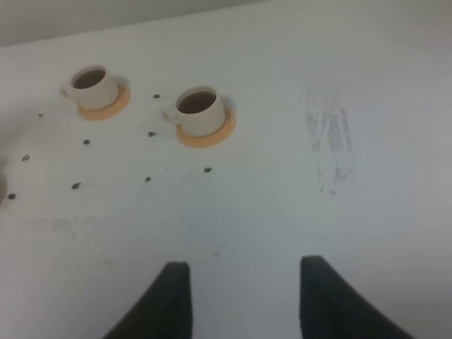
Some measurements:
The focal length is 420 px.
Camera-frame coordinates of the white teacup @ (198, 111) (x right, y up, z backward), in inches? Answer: -1.2, 2.9, -20.1
